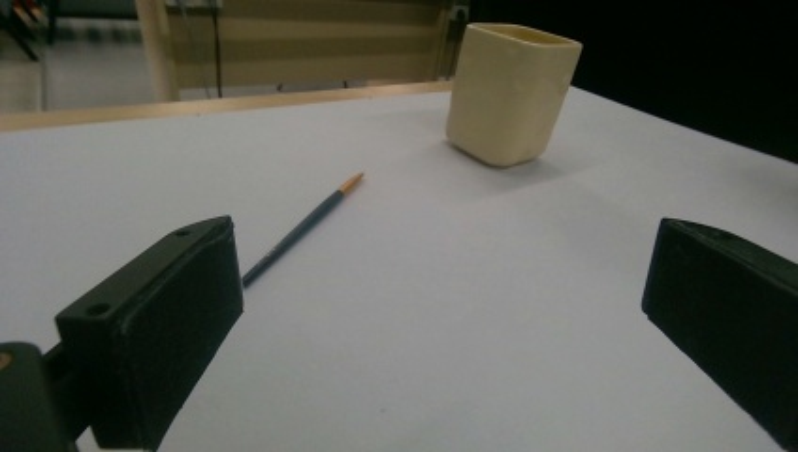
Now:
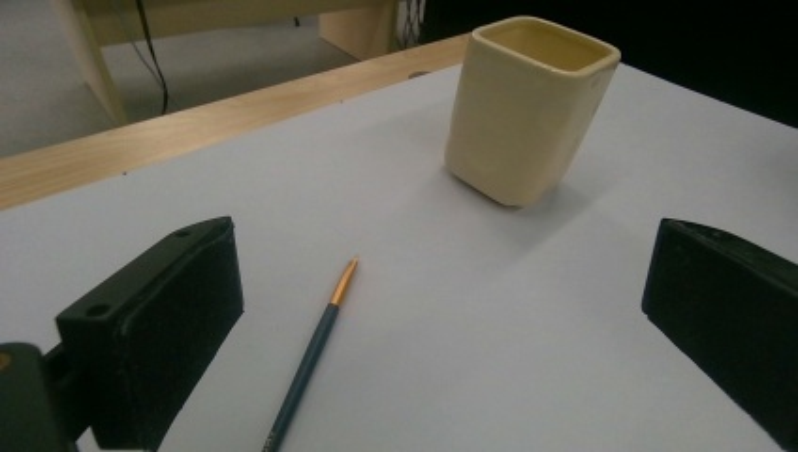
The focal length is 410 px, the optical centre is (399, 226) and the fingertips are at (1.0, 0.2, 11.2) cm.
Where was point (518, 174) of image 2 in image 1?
[499, 134]
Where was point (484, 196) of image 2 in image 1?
[476, 159]
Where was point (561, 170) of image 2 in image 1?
[539, 142]
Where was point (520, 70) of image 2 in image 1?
[500, 45]
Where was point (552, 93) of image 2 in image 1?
[522, 59]
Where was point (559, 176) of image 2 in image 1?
[538, 149]
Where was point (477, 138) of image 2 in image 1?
[469, 106]
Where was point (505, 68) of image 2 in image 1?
[490, 45]
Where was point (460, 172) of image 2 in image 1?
[456, 139]
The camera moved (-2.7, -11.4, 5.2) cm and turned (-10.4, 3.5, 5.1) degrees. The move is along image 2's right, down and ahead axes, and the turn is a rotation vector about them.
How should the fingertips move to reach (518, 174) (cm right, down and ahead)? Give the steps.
Match in image 1: (499, 134)
Lens distortion: small
Without the rotation = (499, 134) rotated by (10.4, -3.5, -5.1) degrees = (466, 45)
Disparity in y = 45 - 174 = -129 px
Pixels from centre = 45 - 226 = -181 px
Depth = (focal length * move down - pixels from centre * move ahead) / disparity = (410 * (-11.4) - (-181) * 5.2) / (-129) = (-4674 - (-941.2)) / (-129) = -3732.8 / (-129) = 28.9 cm
Right of the camera = (x - centre x) * depth / focal length = (518 - 399) * 28.9 / 410 = 8.4 cm
Down from the camera = (y - centre y) * depth / focal length = (174 - 226) * 28.9 / 410 = -3.7 cm
From the fingertips = (right, down, depth) - fingertips = (8.4, -3.7, 28.9) - (1.0, 0.2, 11.2) = (7.4, -3.9, 17.7) cm
Is that point where the fingertips would close? no
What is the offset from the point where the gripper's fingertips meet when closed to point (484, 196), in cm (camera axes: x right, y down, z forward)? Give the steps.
Match in image 1: (476, 159)
Lens distortion: small
Without the rotation = (476, 159) rotated by (10.4, -3.5, -5.1) degrees = (444, 75)
Disparity in y = 75 - 196 = -121 px
Pixels from centre = 75 - 226 = -151 px
Depth = (focal length * move down - pixels from centre * move ahead) / disparity = (410 * (-11.4) - (-151) * 5.2) / (-121) = (-4674 - (-785.2)) / (-121) = -3888.8 / (-121) = 32.1 cm
Right of the camera = (x - centre x) * depth / focal length = (484 - 399) * 32.1 / 410 = 6.7 cm
Down from the camera = (y - centre y) * depth / focal length = (196 - 226) * 32.1 / 410 = -2.3 cm
From the fingertips = (right, down, depth) - fingertips = (6.7, -2.3, 32.1) - (1.0, 0.2, 11.2) = (5.7, -2.5, 20.9) cm
Is that point where the fingertips would close? no
